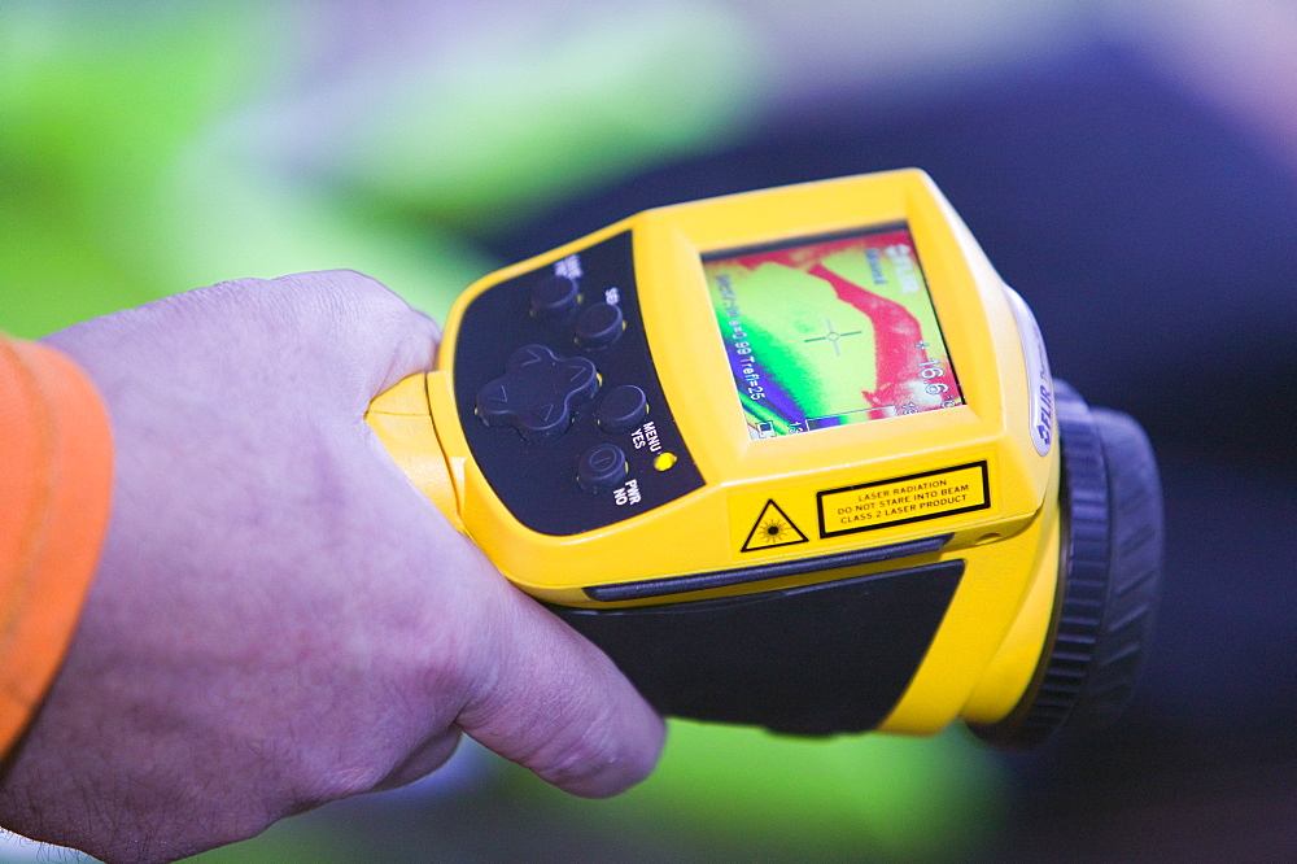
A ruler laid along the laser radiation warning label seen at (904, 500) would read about 4.2 cm.
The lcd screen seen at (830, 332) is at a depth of 42.5 cm.
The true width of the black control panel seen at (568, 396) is 6.9 cm.
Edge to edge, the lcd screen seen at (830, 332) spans 5.4 cm.
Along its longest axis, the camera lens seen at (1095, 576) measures 8.7 cm.
